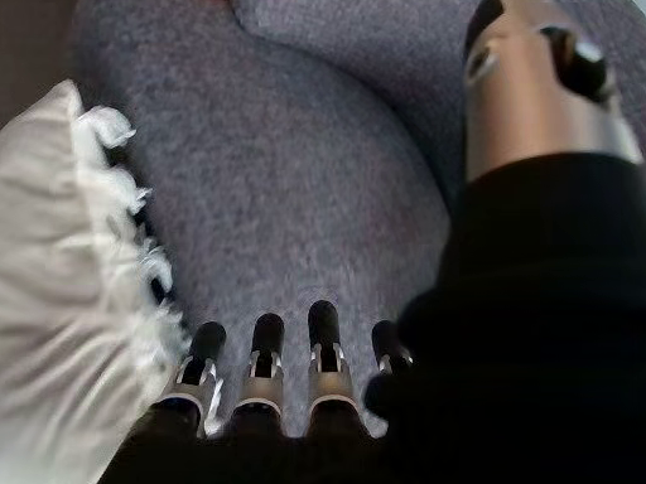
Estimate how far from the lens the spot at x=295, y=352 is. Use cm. 42.6 cm
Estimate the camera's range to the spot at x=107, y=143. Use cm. 40.1 cm
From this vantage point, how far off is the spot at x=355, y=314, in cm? 50.1 cm
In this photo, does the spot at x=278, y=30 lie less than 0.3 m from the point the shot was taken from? no
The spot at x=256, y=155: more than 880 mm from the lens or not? no
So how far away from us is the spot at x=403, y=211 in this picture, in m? 0.680 m
